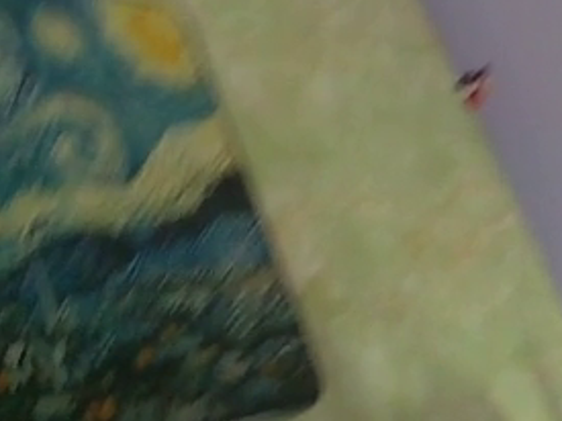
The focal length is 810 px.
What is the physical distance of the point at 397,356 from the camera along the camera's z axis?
1.559ft

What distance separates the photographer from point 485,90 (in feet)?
2.527

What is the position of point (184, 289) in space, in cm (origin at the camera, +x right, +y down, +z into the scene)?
(-3.2, 2.6, 26.6)

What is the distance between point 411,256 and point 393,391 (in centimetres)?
11.0

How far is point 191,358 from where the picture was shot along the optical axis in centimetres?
25.3

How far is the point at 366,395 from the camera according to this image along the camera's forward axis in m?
0.440

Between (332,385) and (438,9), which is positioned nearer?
(332,385)

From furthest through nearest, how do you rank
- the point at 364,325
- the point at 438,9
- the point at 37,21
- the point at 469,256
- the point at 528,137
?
the point at 438,9
the point at 528,137
the point at 469,256
the point at 364,325
the point at 37,21

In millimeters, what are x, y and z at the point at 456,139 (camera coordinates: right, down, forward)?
(140, -57, 665)

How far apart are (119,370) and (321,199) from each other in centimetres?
27.9

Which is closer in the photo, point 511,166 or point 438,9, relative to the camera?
point 511,166

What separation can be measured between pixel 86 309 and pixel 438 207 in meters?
0.396

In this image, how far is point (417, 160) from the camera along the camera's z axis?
1.977 ft

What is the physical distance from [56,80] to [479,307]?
0.381 metres

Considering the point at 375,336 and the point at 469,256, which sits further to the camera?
the point at 469,256

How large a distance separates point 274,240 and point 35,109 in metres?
0.211

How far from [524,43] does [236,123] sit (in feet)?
1.241

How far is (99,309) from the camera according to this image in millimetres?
238

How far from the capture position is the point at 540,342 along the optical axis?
60.1 cm

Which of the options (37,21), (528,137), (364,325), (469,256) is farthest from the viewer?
(528,137)

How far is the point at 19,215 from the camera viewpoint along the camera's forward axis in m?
0.233

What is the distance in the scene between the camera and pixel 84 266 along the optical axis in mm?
241

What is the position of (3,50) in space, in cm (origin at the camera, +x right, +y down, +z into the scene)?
(-9.2, -5.3, 25.9)
